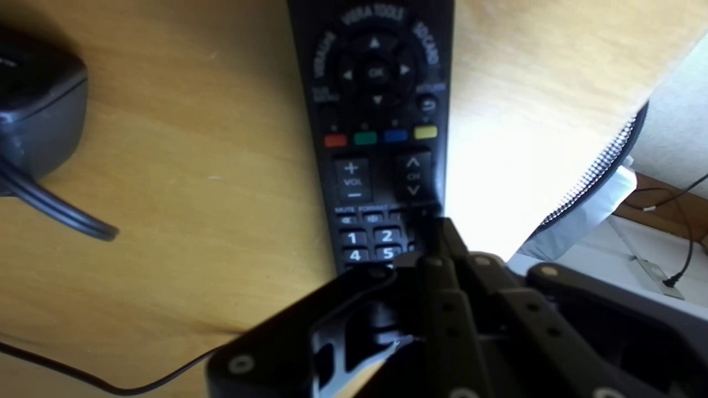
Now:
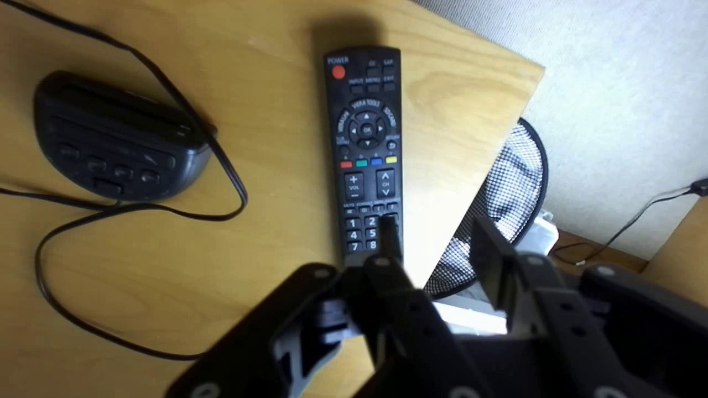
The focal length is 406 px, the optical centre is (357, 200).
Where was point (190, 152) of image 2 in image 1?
[6, 119]
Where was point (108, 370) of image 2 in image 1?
[37, 378]
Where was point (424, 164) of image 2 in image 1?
[487, 134]
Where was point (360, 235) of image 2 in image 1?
[366, 254]
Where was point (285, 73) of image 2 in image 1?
out of view
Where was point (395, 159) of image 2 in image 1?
[433, 131]
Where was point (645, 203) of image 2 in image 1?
out of view
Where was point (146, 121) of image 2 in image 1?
out of view
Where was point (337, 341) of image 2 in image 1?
on the gripper
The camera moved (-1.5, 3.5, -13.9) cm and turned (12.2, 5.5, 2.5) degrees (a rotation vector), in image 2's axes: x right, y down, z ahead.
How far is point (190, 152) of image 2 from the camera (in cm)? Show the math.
Match in image 1: (6, 119)
Lens distortion: small
Corrected for the turn = (6, 119) rotated by (-12.2, -5.5, -2.5) degrees = (-63, 220)
Disparity in x = -63 - 190 = -253 px
Pixels from centre = -63 - 357 = -420 px
Depth = (focal length · move right - pixels from centre · move ahead) / disparity = (406 · (-1.5) - (-420) · (-13.9)) / (-253) = (-609 - 5838) / (-253) = -6447 / (-253) = 25.5 cm
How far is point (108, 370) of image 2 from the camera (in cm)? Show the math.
Match in image 1: (37, 378)
Lens distortion: small
Corrected for the turn = (37, 378) rotated by (-12.2, -5.5, -2.5) degrees = (-73, 537)
Disparity in x = -73 - 108 = -181 px
Pixels from centre = -73 - 357 = -430 px
Depth = (focal length · move right - pixels from centre · move ahead) / disparity = (406 · (-1.5) - (-430) · (-13.9)) / (-181) = (-609 - 5977) / (-181) = -6586 / (-181) = 36.4 cm
